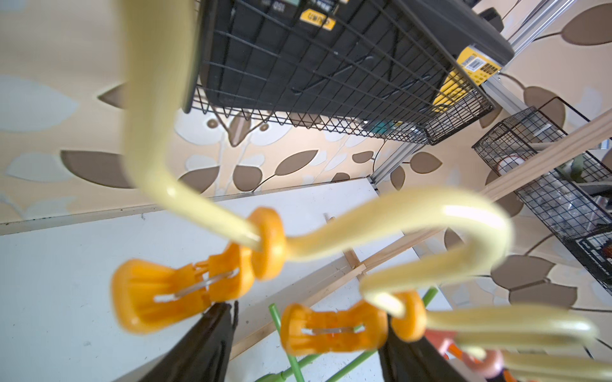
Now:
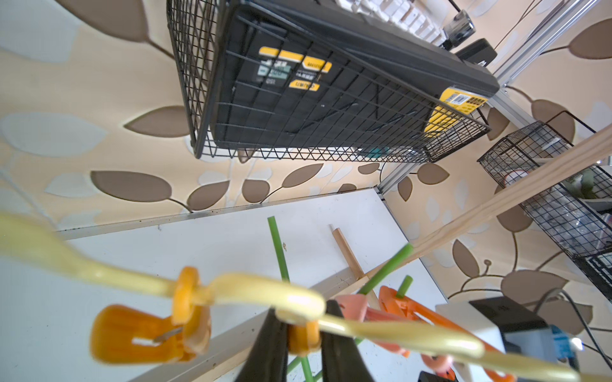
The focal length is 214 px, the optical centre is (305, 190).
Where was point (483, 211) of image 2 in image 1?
[487, 193]
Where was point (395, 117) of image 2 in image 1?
[407, 82]
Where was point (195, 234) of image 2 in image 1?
[183, 224]
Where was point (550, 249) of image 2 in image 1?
[539, 234]
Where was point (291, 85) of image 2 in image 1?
[302, 17]
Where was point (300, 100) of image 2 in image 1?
[311, 42]
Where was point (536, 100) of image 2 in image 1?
[528, 87]
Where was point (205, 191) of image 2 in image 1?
[193, 178]
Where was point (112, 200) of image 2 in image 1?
[88, 186]
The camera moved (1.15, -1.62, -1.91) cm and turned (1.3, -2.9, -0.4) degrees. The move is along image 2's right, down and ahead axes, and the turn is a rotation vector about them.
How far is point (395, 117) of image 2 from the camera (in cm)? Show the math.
Match in image 1: (407, 82)
Lens distortion: small, but non-square pixels can throw off triangulation
Depth ≈ 18.2 cm
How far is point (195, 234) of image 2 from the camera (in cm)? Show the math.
Match in image 1: (183, 224)
Lens distortion: small
Corrected for the turn = (183, 224) rotated by (-1.3, 2.9, 0.4) degrees = (196, 227)
Disparity in y = 227 - 234 = -7 px, too small to triangulate
Depth ≈ 42.7 cm
